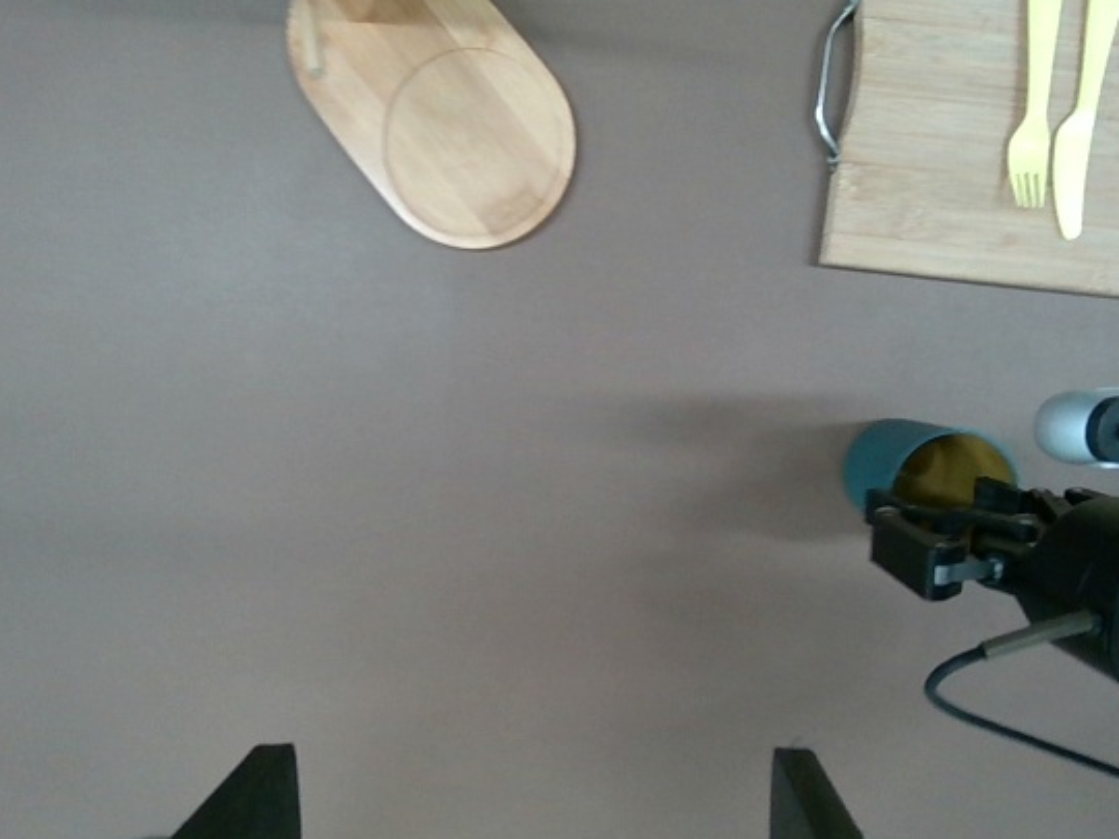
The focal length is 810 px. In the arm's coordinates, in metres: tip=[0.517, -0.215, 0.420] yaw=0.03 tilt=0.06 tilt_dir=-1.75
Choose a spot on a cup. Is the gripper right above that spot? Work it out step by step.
Cup: pixel (921, 460)
Spot straight below the gripper: (577, 490)
Error right in the picture ≈ 0.230 m
Error up in the picture ≈ 0.022 m
Picture right, in the arm's axes = (cos(yaw), sin(yaw)) = (cos(0.03), sin(0.03)) = (1.000, 0.030)
Picture up, in the arm's axes = (-sin(yaw), cos(yaw)) = (-0.030, 1.000)
Move = error right × picture right + error up × picture up = 0.230 × (1.000, 0.030) + 0.022 × (-0.030, 1.000) = (0.229, 0.029) m
New position = tip + move = (0.517, -0.215) + (0.229, 0.029) = (0.746, -0.186) m
Distance to move = √(0.229² + 0.029²) = 0.231 m
Lined up (within 0.02 m)? 0.231 ≥ 0.02, so no
